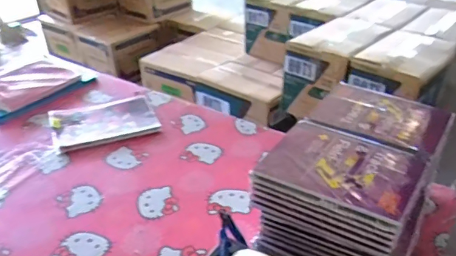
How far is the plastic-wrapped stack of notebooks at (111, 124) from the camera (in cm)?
98.0
